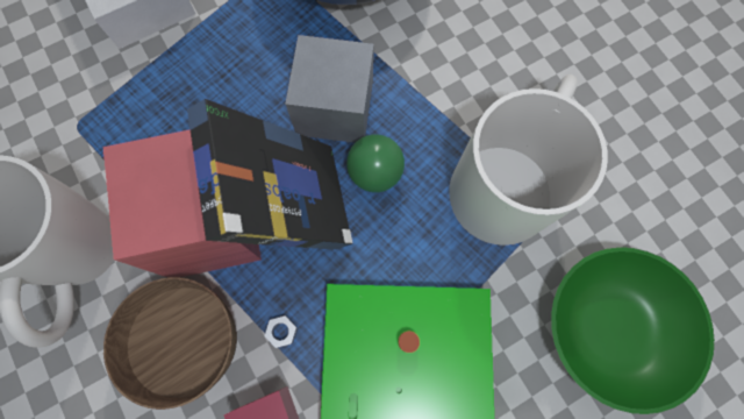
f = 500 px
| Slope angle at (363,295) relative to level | 0° |
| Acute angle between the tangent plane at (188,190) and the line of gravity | 90° |
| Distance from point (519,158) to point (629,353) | 16.0 centimetres |
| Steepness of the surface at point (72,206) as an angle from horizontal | 88° |
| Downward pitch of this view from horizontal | 75° |
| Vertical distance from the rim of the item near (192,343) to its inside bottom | 2.5 centimetres |
